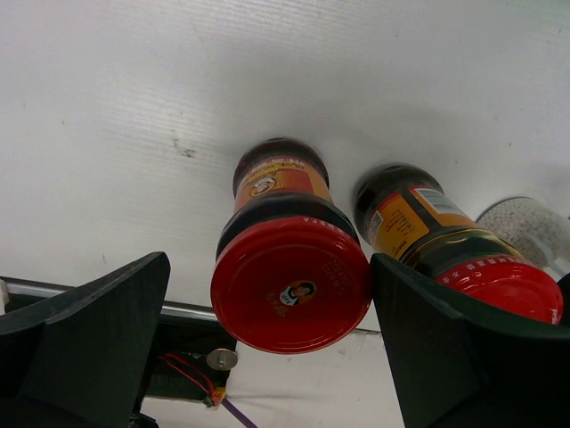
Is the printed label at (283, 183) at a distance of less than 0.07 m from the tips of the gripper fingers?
Yep.
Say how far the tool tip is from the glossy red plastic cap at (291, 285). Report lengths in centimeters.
Something like 2.1 cm.
